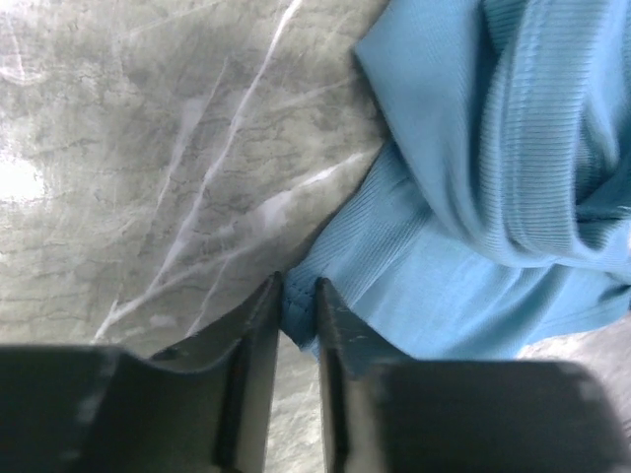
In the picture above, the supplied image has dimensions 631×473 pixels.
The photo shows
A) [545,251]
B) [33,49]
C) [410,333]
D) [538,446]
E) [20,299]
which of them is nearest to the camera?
[538,446]

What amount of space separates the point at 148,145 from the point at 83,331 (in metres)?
0.07

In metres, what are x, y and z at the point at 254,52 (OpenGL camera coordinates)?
(-0.018, 0.056, -0.116)

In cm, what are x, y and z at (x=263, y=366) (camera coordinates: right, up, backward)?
(-1.2, -3.1, -9.5)

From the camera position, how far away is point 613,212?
150mm

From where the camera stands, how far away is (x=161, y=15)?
0.10m

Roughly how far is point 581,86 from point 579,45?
0.034 ft

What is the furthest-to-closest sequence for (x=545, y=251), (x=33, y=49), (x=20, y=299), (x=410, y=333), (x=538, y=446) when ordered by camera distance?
(x=410, y=333) → (x=545, y=251) → (x=20, y=299) → (x=33, y=49) → (x=538, y=446)

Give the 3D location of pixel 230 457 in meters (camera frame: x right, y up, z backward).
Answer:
(-0.016, -0.040, -0.071)

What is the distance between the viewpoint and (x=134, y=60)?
10.2 cm

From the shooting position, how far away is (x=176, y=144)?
4.57 inches

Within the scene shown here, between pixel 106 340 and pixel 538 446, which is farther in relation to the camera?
pixel 106 340

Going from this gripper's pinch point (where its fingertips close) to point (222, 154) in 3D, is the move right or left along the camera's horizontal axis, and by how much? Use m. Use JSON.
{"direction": "left", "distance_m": 0.024}

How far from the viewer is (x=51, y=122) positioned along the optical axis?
0.10 m

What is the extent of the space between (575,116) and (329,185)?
0.264ft

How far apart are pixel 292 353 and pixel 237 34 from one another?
0.424ft

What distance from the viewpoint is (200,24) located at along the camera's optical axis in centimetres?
10.6

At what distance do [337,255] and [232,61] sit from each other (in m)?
0.08

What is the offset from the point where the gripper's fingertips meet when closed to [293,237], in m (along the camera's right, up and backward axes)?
(-0.002, 0.018, -0.001)

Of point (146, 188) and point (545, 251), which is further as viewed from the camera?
point (545, 251)

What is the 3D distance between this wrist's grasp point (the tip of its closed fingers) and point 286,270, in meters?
0.009

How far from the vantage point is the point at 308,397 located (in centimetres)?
19.5

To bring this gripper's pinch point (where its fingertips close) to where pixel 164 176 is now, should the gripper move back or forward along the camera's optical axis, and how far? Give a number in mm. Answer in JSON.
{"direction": "back", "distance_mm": 31}

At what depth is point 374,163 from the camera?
0.506 feet

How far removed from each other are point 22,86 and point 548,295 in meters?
0.26

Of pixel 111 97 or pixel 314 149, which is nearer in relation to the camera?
pixel 111 97

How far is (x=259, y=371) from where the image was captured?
0.09 meters
